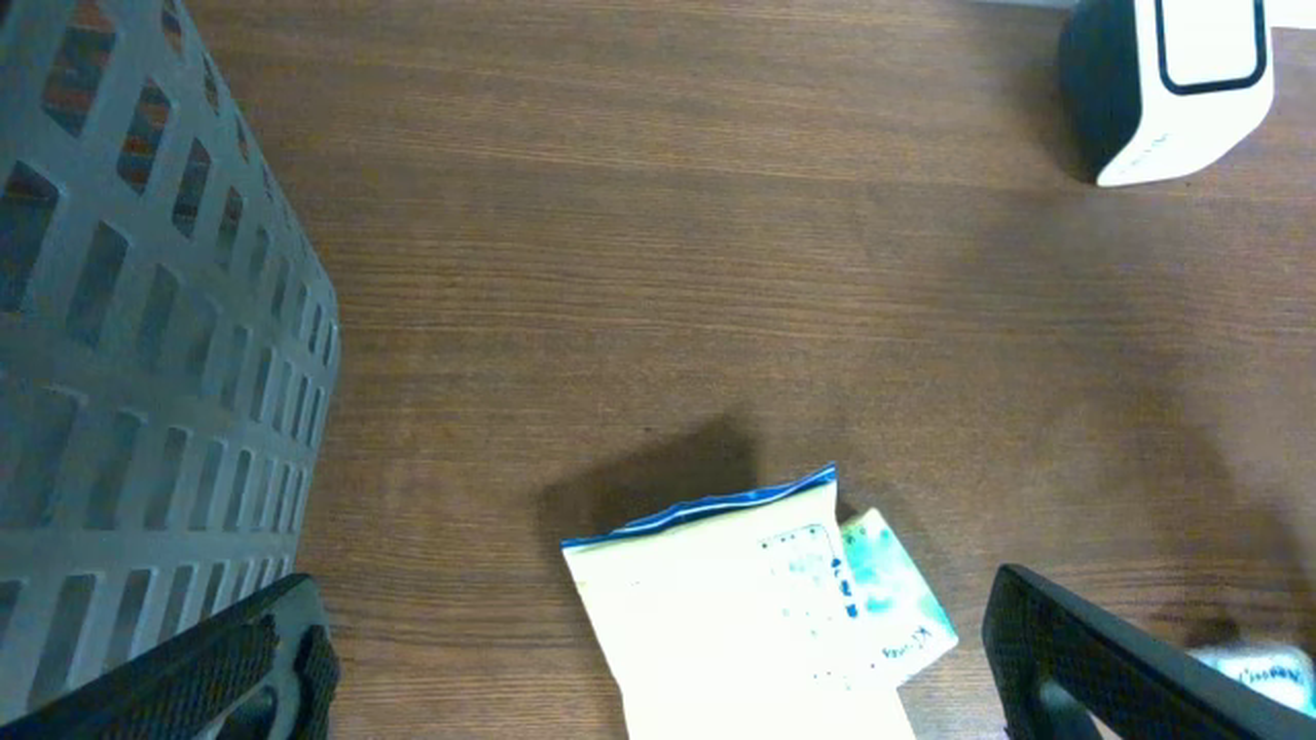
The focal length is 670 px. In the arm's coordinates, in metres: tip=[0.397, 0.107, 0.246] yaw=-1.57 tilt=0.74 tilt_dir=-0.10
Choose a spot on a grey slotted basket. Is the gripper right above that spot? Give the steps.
Grey slotted basket: at (171, 307)
Spot straight below the gripper: (611, 578)
Gap right in the picture ~ -0.130 m
Gap up in the picture ~ 0.074 m
Picture right, in the arm's axes = (cos(yaw), sin(yaw)) = (cos(-1.57), sin(-1.57)) = (0.001, -1.000)
Picture up, in the arm's axes = (-sin(yaw), cos(yaw)) = (1.000, 0.001)
Move = gap right * picture right + gap up * picture up = -0.130 * (0.001, -1.000) + 0.074 * (1.000, 0.001) = (0.074, 0.130) m
Goal = tip + move = (0.397, 0.107) + (0.074, 0.130) = (0.471, 0.237) m
Length of the move = sqrt(0.074**2 + 0.130**2) = 0.150 m
Lined up (within 0.02 m)? 0.150 >= 0.02, so no
